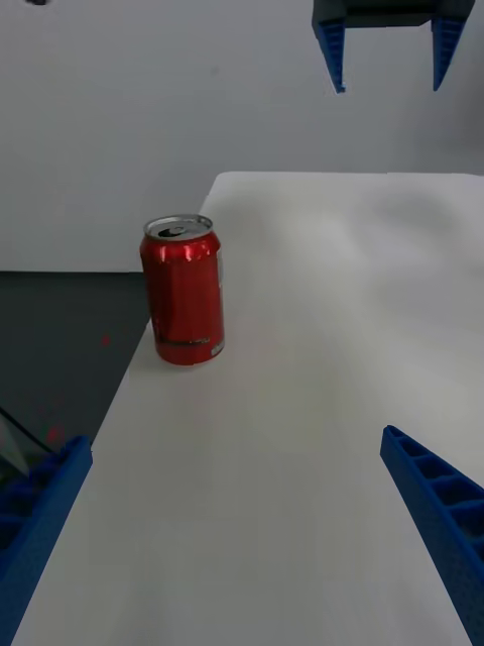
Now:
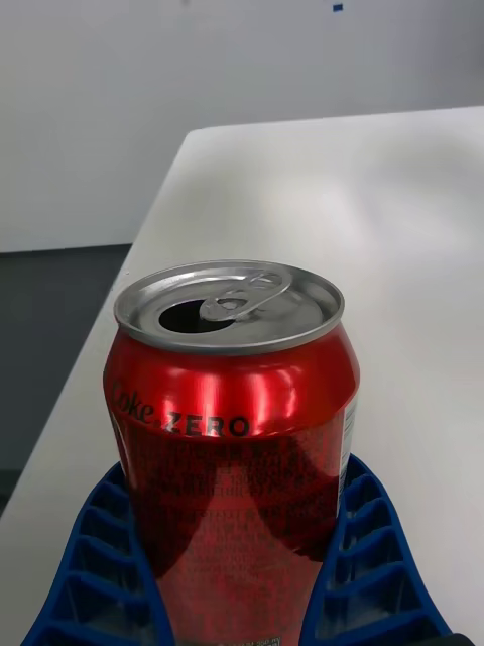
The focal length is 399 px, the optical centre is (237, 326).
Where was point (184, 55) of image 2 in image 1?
[208, 111]
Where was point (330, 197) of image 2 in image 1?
[334, 224]
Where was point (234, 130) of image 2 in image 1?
[256, 173]
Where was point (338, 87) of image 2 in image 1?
[340, 149]
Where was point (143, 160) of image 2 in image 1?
[162, 197]
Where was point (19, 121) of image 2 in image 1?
[56, 154]
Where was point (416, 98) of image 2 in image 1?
[407, 164]
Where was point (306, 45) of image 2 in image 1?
[314, 113]
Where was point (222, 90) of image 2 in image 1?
[239, 143]
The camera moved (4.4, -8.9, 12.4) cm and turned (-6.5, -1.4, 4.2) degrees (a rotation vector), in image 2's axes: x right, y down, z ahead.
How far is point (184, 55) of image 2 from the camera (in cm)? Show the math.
Same point in image 1: (208, 111)
Lens distortion: too large to triangulate
Estimated depth ≈ 145.4 cm
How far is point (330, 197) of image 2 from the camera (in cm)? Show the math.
Same point in image 1: (334, 224)
Lens distortion: small
With the camera's turn undone = (334, 224) rotated by (6.5, 1.4, -4.2) degrees = (338, 166)
Disparity in y = 166 - 197 = -31 px
Pixels from centre = 166 - 326 = -160 px
Depth = (focal length * move down - pixels from centre * move ahead) / disparity = (399 * (-8.9) - (-160) * 12.4) / (-31) = (-3551.1 - (-1984)) / (-31) = -1567.1 / (-31) = 50.6 cm
